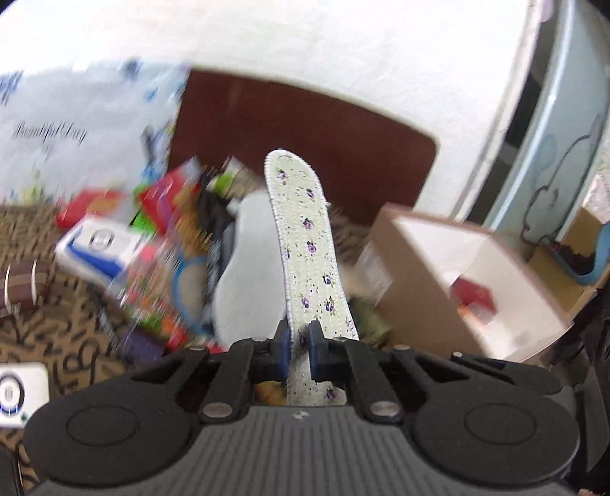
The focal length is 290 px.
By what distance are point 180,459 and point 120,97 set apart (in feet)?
1.533

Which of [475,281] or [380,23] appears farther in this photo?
[475,281]

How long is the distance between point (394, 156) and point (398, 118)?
7.7 cm

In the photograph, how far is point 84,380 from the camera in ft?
0.621

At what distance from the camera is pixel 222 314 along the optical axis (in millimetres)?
270

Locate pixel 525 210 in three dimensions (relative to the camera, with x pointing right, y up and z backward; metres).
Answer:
(0.820, 0.176, -0.783)

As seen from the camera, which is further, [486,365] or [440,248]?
[440,248]

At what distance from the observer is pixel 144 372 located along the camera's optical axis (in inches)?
2.89

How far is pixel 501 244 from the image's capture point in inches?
18.04

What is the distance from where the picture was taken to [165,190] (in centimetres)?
33.8

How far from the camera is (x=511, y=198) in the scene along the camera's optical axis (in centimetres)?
69.1

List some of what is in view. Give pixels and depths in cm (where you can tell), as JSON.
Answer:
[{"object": "patterned cloth", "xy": [56, 329]}, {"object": "floral insole", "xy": [305, 237], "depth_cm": 17.2}, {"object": "brown board", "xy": [305, 126], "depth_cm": 43.3}]

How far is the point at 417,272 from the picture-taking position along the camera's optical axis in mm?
301

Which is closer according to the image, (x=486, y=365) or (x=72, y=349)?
(x=486, y=365)

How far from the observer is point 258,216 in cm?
34.9

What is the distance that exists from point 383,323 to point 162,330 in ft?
0.846

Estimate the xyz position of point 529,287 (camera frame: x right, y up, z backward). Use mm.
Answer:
(418, -52, -391)

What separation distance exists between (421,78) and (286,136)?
315mm
